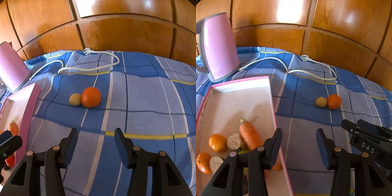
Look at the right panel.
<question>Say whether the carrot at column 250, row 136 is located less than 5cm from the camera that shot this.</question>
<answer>Nope.</answer>
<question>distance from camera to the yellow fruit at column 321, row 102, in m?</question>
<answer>0.222m.</answer>
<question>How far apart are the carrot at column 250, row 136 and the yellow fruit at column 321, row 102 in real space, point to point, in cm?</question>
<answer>17.1cm.</answer>
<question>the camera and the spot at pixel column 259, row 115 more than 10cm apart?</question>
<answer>Yep.</answer>
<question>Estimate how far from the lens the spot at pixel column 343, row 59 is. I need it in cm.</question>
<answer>39.0cm.</answer>
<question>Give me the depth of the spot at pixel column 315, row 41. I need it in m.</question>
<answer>0.355m.</answer>
